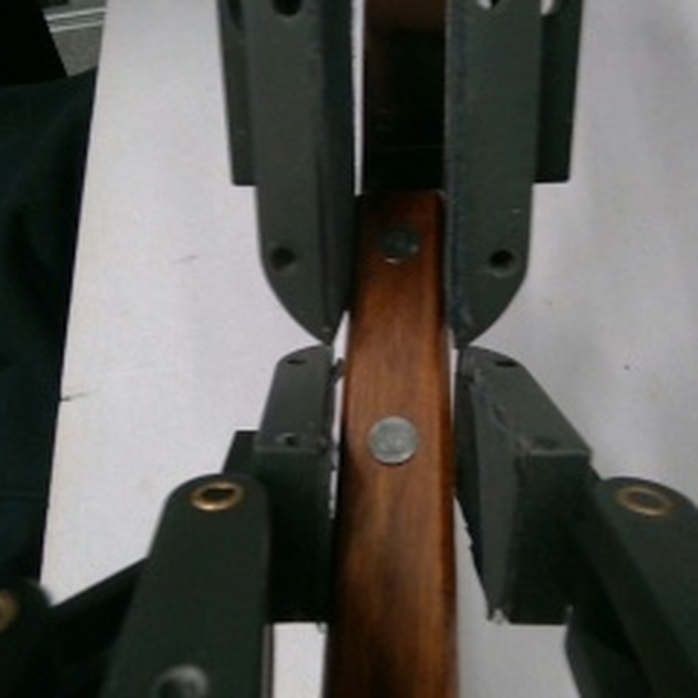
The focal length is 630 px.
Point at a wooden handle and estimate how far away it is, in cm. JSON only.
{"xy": [394, 615], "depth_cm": 6.3}
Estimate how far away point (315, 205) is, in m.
0.07
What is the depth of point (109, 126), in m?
0.18
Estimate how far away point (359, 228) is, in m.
0.08
